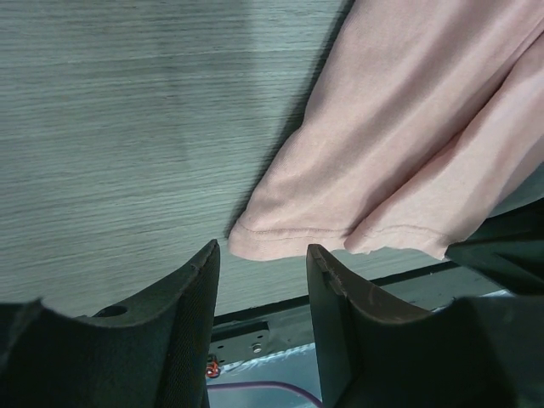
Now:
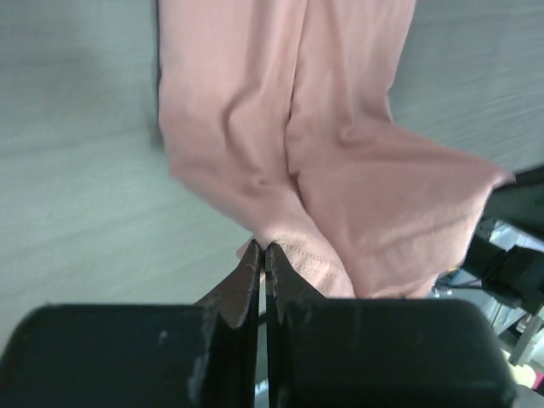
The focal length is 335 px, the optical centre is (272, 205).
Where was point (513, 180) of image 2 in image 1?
moved
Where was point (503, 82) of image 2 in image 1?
out of view
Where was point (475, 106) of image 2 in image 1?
out of view
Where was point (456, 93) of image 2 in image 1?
out of view
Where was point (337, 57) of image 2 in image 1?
out of view
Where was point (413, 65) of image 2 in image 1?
out of view
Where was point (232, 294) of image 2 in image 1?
on the gripper
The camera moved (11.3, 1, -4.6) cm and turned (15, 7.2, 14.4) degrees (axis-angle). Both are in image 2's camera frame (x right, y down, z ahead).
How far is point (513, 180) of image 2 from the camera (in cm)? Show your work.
Match in image 1: it moved, so can't triangulate
Estimated depth ≈ 20.6 cm
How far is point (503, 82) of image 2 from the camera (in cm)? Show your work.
Match in image 1: out of view, so can't triangulate
Estimated depth ≈ 42.9 cm
